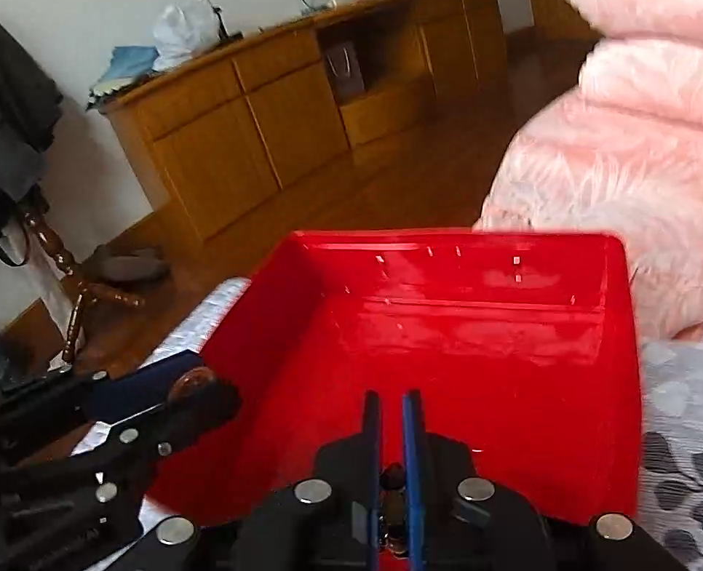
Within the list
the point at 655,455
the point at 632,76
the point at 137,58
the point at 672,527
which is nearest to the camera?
the point at 672,527

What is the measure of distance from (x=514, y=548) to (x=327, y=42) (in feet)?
6.510

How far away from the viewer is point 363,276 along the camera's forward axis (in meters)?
0.345

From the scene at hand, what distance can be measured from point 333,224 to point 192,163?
535mm

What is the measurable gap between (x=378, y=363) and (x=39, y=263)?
4.985 ft

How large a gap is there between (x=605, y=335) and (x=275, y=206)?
1.526m

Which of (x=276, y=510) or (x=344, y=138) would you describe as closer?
(x=276, y=510)

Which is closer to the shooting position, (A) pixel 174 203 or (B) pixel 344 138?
(A) pixel 174 203

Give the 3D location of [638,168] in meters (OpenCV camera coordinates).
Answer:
(0.385, -0.162, 0.502)

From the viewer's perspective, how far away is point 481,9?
210.7 centimetres

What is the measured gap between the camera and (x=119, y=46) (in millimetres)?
1457

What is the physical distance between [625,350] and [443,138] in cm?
173.7

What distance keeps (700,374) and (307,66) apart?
1680mm

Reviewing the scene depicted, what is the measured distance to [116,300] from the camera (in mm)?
1370

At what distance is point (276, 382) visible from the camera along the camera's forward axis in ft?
1.043

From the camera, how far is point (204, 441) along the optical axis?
0.265m

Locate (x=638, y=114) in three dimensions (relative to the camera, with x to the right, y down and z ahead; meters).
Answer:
(0.468, -0.287, 0.590)

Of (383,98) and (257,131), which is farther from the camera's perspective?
(383,98)

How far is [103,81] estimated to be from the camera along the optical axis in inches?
52.10

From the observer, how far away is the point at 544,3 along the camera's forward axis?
298.3 cm

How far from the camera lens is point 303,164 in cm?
171.7

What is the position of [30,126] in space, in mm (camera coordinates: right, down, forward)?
(-1112, -537, 1169)

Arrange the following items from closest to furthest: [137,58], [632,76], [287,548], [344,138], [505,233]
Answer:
[287,548], [505,233], [632,76], [137,58], [344,138]
